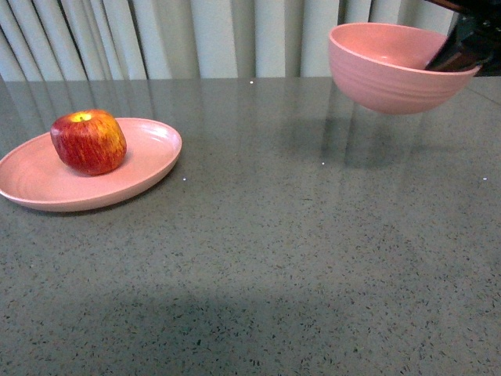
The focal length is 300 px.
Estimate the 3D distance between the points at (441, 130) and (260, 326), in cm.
43.2
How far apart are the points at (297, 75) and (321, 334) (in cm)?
64.4
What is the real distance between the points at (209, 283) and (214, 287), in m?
0.006
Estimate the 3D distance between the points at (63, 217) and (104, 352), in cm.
16.1
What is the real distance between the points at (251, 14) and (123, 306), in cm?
64.7
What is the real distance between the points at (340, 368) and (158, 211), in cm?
20.8
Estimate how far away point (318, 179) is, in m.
0.352
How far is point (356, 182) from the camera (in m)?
0.347
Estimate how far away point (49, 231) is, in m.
0.282
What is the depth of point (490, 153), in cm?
40.6
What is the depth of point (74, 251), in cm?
26.0
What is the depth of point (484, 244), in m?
0.265
